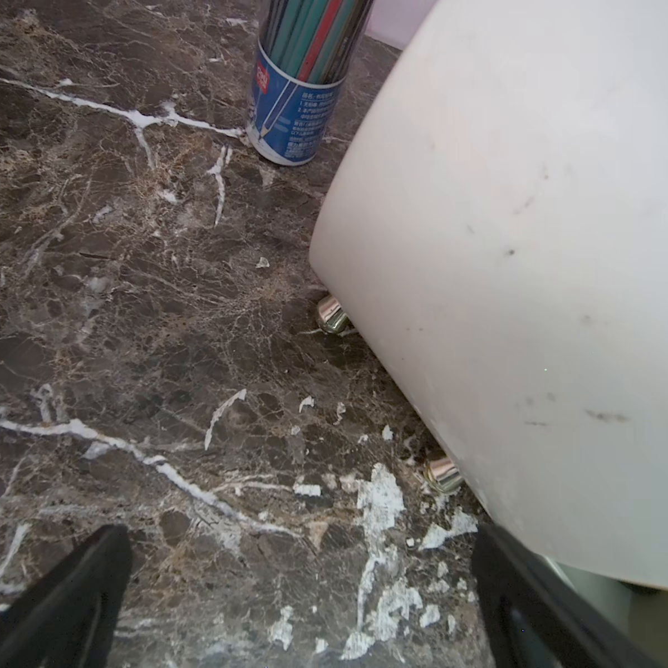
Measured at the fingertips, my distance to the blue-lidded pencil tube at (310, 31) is 9.9 inches.
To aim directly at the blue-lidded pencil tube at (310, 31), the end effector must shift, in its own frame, up.
